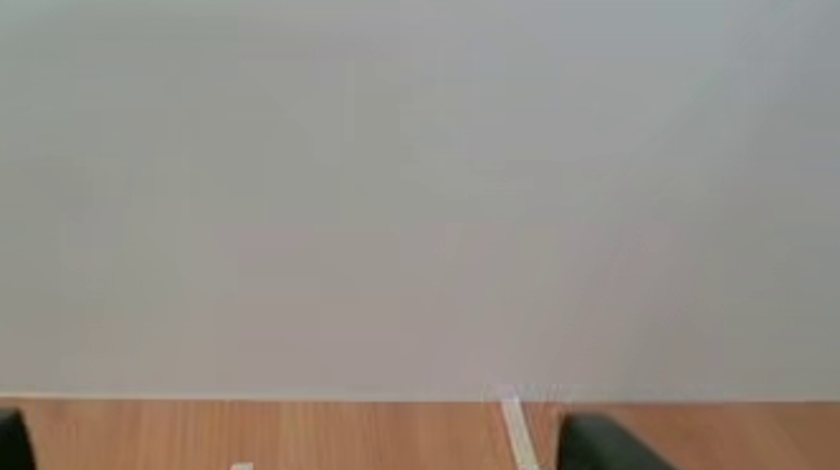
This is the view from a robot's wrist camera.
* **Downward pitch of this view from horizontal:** 28°
